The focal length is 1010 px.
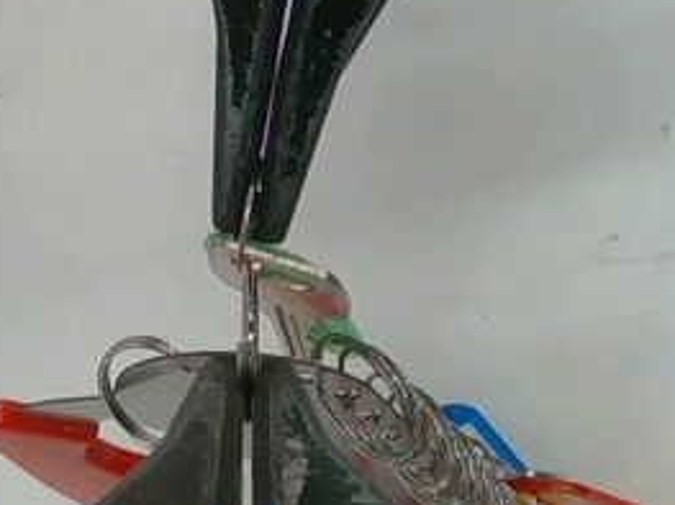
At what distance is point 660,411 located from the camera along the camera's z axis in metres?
0.283

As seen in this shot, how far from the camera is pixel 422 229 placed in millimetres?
329

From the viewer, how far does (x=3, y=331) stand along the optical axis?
1.194ft

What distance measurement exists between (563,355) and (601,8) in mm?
124

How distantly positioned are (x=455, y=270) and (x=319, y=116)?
0.180 m

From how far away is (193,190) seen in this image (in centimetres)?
36.5

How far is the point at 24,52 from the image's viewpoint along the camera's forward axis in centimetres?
42.4

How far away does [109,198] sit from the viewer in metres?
0.375

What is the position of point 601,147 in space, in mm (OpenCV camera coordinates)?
(83, -33, 322)

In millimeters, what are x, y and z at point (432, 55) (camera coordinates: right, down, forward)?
(33, -70, 357)

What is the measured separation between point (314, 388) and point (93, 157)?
0.265m

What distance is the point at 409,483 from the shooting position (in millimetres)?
161

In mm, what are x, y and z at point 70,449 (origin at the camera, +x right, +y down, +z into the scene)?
(-49, 36, 180)

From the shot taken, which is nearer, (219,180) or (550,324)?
(219,180)

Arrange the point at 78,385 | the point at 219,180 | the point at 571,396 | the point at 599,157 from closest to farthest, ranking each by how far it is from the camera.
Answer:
the point at 219,180 < the point at 571,396 < the point at 599,157 < the point at 78,385

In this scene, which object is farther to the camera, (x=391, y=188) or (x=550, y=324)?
(x=391, y=188)

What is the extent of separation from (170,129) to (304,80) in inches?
9.84

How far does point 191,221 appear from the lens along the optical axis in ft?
1.179

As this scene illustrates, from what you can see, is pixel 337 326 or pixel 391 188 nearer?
pixel 337 326

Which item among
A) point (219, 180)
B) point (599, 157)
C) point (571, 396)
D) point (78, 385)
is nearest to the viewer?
point (219, 180)

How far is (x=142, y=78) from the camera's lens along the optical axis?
396mm

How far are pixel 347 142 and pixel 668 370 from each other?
5.19 inches

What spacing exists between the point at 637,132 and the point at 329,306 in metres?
0.189
